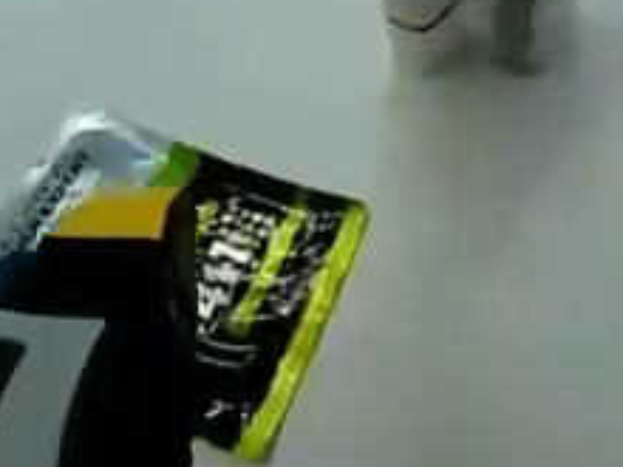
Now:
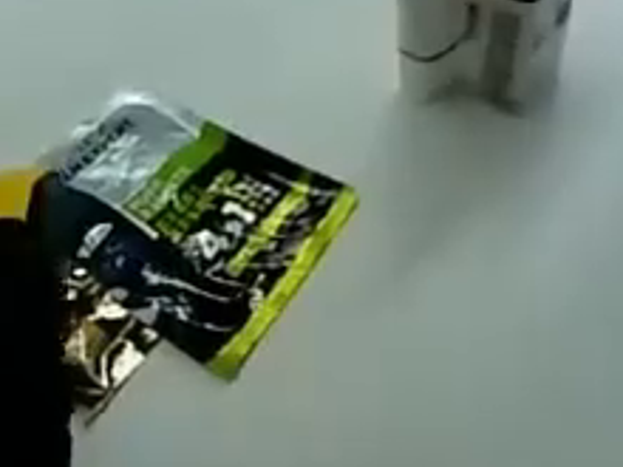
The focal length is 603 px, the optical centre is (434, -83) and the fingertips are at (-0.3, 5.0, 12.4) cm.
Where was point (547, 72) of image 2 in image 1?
[566, 22]
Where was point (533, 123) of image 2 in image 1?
[554, 84]
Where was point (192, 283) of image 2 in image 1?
[193, 352]
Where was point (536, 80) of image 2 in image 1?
[555, 34]
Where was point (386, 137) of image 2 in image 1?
[388, 131]
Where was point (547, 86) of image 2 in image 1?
[567, 38]
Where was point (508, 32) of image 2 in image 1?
out of view
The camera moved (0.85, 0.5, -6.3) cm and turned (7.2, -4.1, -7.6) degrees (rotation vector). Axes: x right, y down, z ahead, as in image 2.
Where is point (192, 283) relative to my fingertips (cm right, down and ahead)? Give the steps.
In image 1: (193, 352)
Lens distortion: too large to triangulate
Depth: about 21.4 cm
Right of the camera: about -10.7 cm
Down from the camera: about 16.2 cm
Offset = (right, down, depth) - fingertips = (-10.7, 16.2, 21.4) - (-0.3, 5.0, 12.4) = (-10.4, 11.2, 9.0) cm
Between the fingers? no
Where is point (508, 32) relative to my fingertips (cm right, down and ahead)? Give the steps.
In image 1: out of view, so can't triangulate
Depth: about 30.0 cm
Right of the camera = (x - centre x) * depth / focal length = (508 - 434) * 30.0 / 603 = 3.7 cm
Down from the camera = (y - centre y) * depth / focal length = (32 - (-83)) * 30.0 / 603 = 5.7 cm
Offset = (right, down, depth) - fingertips = (3.7, 5.7, 30.0) - (-0.3, 5.0, 12.4) = (4.0, 0.7, 17.6) cm
Between the fingers? no
